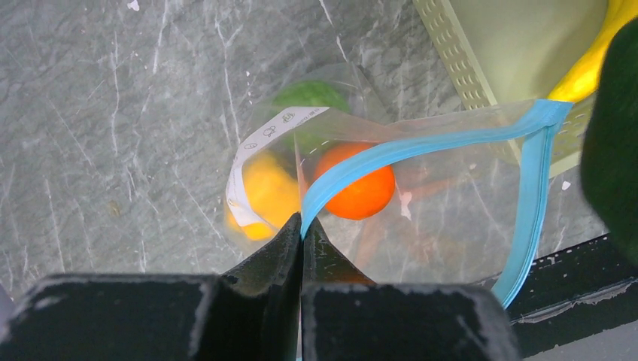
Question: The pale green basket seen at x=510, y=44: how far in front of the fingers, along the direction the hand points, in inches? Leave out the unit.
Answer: 9.4

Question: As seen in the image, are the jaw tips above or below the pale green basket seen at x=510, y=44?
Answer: below

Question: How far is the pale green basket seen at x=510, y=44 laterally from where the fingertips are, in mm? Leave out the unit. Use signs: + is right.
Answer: 200

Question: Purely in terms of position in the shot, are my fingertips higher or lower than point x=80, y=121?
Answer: lower

